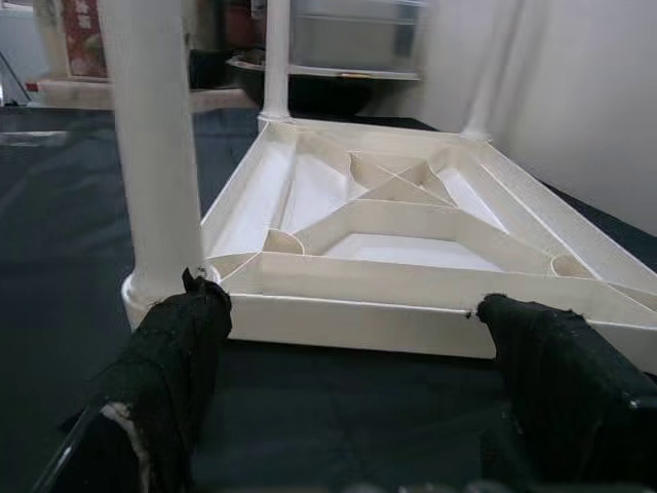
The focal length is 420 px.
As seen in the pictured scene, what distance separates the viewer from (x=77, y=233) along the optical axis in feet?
1.12

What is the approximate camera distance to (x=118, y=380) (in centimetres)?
6.3

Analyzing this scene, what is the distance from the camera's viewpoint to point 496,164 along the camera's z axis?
549 mm

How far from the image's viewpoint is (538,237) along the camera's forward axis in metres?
0.36

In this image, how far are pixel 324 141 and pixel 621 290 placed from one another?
0.41 m

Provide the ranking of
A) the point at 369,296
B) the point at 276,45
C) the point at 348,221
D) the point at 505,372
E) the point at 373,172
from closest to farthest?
the point at 505,372 → the point at 369,296 → the point at 348,221 → the point at 373,172 → the point at 276,45

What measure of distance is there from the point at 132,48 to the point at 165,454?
5.25 inches

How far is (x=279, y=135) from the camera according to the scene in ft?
1.97

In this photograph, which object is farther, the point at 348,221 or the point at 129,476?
the point at 348,221

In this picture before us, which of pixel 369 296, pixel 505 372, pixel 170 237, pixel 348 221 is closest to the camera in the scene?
pixel 505 372

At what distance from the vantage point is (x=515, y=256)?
325mm

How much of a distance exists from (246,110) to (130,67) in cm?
74.8

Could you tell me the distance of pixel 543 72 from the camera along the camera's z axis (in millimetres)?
596

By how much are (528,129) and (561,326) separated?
63.4 centimetres

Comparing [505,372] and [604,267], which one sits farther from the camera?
[604,267]

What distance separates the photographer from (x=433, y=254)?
34.9 centimetres

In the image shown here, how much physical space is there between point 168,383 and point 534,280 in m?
0.22

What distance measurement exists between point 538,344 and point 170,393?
6.9 centimetres

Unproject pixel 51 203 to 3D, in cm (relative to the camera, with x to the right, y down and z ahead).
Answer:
(-26.1, -4.1, 38.8)

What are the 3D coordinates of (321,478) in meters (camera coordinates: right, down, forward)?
(-0.004, 0.095, 0.171)

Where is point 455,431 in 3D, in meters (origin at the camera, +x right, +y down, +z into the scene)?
(0.059, 0.088, 0.199)

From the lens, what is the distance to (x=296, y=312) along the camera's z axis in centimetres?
21.7

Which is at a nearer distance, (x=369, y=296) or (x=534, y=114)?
(x=369, y=296)
